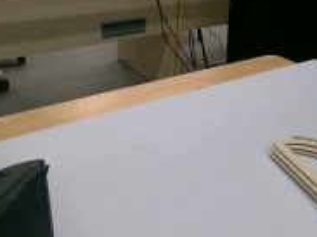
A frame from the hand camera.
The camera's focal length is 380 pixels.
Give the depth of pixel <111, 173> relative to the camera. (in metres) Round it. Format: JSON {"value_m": 0.4}
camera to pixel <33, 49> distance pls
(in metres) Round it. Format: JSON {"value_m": 1.5}
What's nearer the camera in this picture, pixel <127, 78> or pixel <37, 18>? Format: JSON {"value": "pixel <37, 18>"}
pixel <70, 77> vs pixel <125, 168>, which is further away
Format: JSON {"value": "pixel <70, 77>"}
